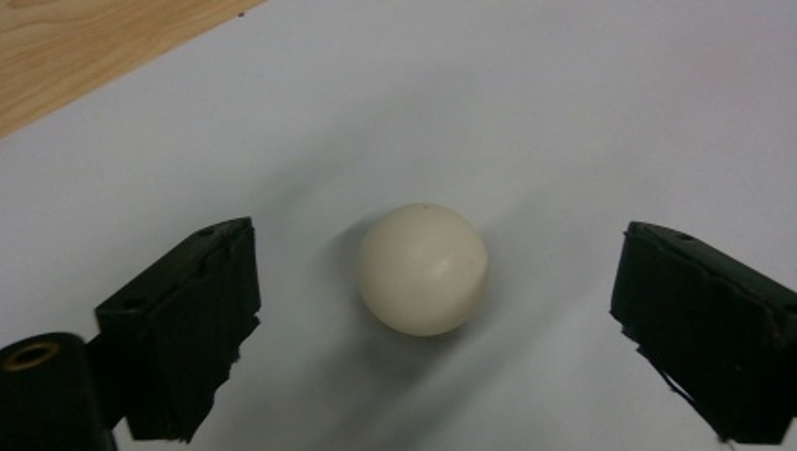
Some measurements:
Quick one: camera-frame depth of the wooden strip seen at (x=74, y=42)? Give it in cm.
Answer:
Roughly 19.4 centimetres from the viewpoint.
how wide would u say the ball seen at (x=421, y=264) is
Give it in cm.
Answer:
Just about 3.7 centimetres.
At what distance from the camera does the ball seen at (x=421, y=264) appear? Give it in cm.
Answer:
The ball seen at (x=421, y=264) sits about 10.9 centimetres away.
